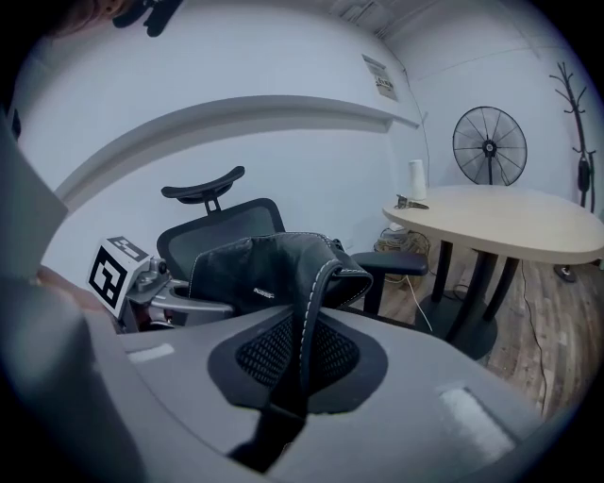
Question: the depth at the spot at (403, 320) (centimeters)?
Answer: 74.6

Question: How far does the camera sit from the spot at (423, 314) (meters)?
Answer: 0.683

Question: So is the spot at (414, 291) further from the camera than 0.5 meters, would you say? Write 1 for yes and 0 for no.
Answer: 1

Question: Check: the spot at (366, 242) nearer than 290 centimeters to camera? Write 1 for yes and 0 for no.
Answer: 1

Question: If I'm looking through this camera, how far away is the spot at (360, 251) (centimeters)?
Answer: 123.6

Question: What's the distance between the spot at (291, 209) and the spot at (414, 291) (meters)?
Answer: 1.118

